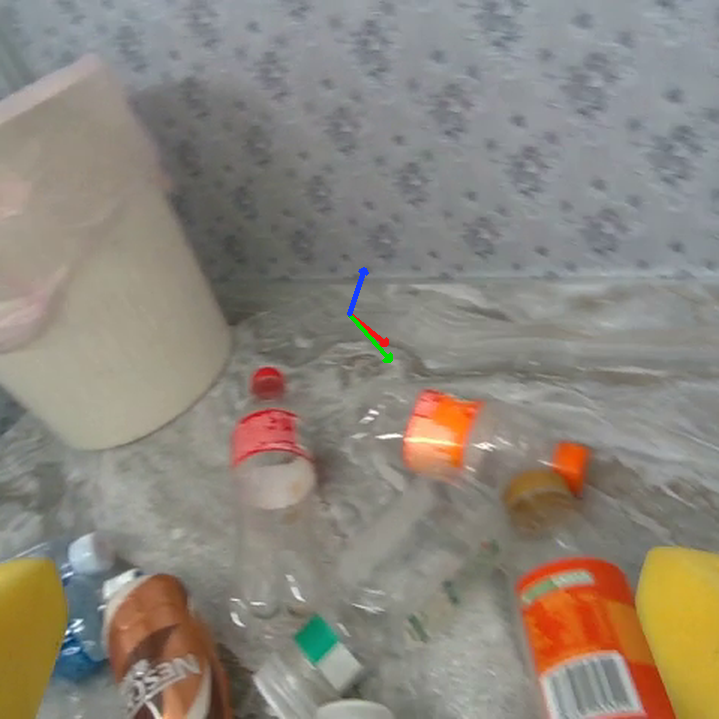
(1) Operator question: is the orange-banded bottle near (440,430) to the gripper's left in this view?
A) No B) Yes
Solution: A
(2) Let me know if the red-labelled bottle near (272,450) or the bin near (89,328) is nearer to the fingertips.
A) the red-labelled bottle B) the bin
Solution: A
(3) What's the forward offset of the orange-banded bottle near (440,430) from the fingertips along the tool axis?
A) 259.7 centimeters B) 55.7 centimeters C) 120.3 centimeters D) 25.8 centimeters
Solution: D
